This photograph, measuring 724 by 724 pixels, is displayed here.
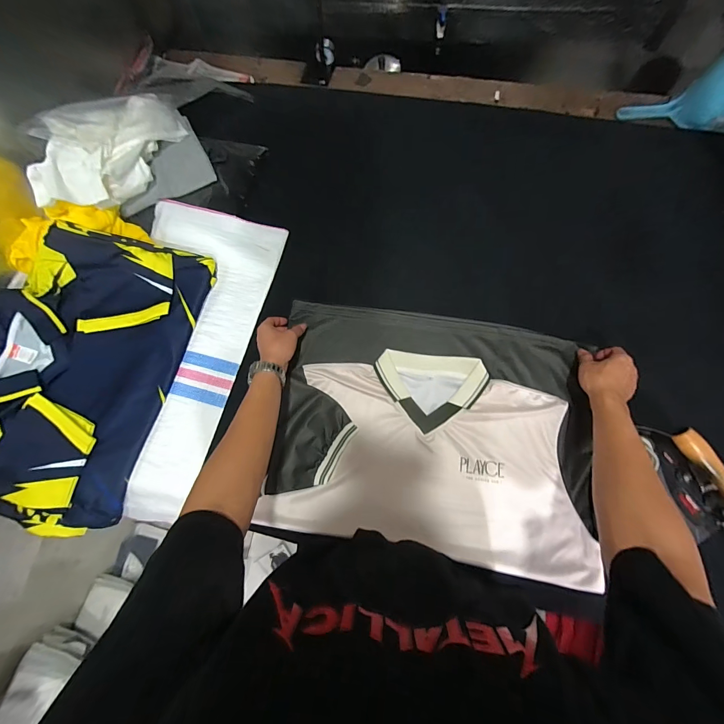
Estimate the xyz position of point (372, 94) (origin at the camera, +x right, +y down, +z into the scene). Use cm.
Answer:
(2.7, -72.3, 90.3)

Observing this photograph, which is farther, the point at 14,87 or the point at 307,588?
the point at 14,87

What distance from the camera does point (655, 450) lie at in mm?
575

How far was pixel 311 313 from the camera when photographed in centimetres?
69.7

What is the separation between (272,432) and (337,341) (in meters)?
0.254

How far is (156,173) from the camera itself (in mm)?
768

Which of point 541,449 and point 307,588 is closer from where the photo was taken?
point 307,588

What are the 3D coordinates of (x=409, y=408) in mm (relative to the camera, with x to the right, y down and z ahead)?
(92, 91, 651)

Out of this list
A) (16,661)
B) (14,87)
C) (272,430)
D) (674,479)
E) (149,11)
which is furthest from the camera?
(149,11)

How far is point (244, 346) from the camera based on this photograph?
708 mm

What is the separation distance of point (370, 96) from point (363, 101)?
29 mm

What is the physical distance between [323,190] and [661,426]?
2.823 feet

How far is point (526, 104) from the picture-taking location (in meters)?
0.851

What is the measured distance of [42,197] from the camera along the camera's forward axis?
672mm

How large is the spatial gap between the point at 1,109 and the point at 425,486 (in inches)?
44.73

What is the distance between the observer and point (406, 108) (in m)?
0.889

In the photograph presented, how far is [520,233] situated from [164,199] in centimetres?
83.2

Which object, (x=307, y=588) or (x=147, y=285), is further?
(x=147, y=285)

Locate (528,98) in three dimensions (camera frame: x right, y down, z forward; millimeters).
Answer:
(430, -680, 862)

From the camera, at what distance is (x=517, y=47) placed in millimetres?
1023

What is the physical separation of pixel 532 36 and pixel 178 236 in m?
1.183

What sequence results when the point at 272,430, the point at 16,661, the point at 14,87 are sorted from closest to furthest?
the point at 272,430
the point at 14,87
the point at 16,661

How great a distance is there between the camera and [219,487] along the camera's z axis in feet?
1.319
